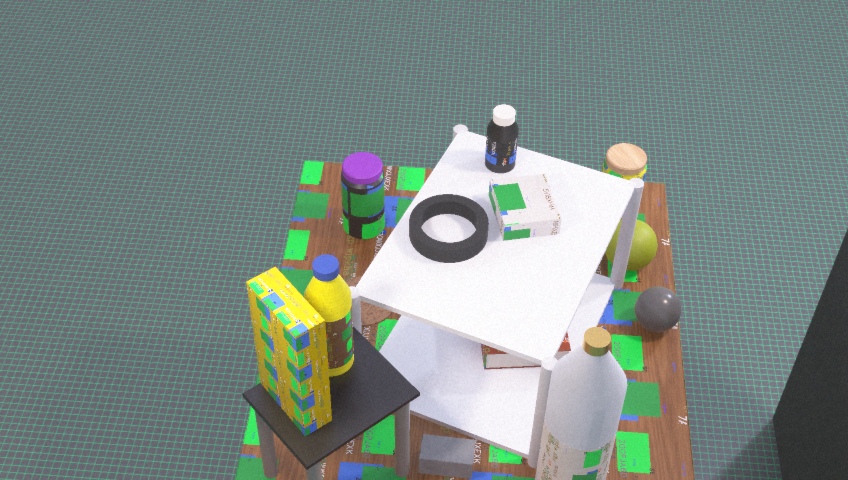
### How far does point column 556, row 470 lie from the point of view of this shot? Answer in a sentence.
From the lens, point column 556, row 470 is about 1.42 metres away.

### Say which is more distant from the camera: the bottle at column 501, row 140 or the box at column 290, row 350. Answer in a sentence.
Ranking the bottle at column 501, row 140 and the box at column 290, row 350 by depth, the farther comes out as the bottle.

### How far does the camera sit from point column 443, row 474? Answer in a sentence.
The depth of point column 443, row 474 is 1.52 metres.

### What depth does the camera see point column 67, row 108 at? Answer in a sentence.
Looking through the camera, point column 67, row 108 is about 3.02 metres away.

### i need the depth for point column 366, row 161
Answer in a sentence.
Relative to the camera, point column 366, row 161 sits at a depth of 1.75 metres.

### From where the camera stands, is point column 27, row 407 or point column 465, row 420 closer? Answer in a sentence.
Of point column 27, row 407 and point column 465, row 420, the lower depth value goes to point column 465, row 420.

